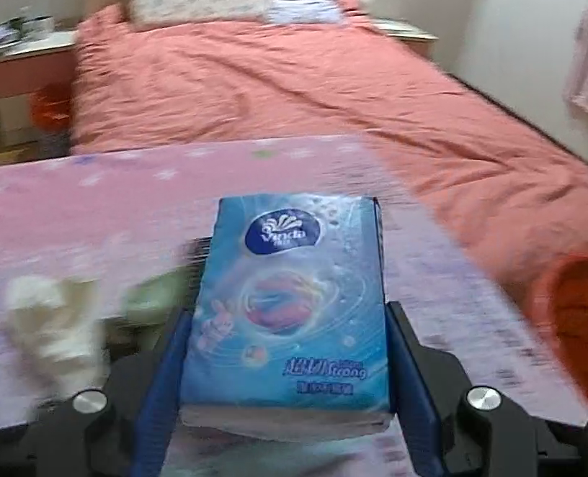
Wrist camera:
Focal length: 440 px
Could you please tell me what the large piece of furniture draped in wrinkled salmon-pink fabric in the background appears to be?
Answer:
It appears to be a bed with a wrinkled salmon-pink cover.
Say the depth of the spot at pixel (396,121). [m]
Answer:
Depth: 1.27 m.
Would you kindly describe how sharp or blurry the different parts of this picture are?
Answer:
The item held in the foreground is fairly clear, while the tabletop and the things on it look blurred.
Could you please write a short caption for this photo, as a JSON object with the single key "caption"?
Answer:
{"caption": "A gripper holds a blue Vinda pack above a cluttered table, with a pink-covered bed behind."}
